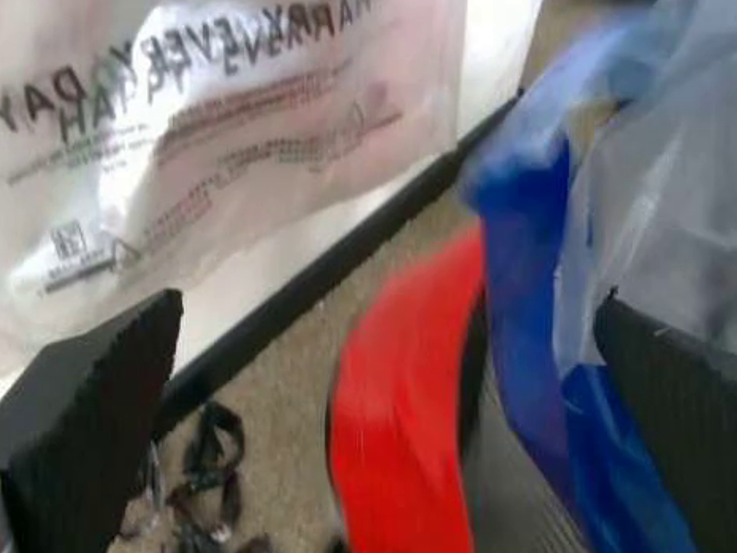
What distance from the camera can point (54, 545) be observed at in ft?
0.24

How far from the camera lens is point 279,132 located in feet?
1.04

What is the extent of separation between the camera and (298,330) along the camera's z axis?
57.3cm

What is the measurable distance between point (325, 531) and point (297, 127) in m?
0.28

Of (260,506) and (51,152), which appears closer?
(51,152)

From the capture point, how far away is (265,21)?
0.28 metres

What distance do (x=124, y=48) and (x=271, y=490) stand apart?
33.2 cm

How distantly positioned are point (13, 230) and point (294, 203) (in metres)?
0.17

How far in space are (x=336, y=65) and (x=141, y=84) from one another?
0.12 m

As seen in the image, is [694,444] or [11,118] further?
[11,118]

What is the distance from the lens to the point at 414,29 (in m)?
0.35

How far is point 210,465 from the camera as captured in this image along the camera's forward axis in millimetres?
483

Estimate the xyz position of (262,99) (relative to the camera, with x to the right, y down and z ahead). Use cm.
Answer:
(-6.1, -7.7, 29.8)

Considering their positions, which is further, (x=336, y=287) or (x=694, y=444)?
(x=336, y=287)

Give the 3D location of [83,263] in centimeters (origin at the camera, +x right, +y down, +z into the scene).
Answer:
(-15.8, -0.5, 27.7)

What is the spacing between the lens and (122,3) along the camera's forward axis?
24.3cm

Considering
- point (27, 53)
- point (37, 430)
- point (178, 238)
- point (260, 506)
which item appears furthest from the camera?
point (260, 506)

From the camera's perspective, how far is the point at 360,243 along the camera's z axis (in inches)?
24.04

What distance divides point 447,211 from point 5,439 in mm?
645

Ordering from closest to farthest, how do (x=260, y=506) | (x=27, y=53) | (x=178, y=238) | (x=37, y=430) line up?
(x=37, y=430) → (x=27, y=53) → (x=178, y=238) → (x=260, y=506)

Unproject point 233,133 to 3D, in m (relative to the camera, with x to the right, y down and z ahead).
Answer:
(-0.078, -0.062, 0.298)

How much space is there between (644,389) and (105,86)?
25.3 cm

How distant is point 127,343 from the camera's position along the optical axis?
98mm
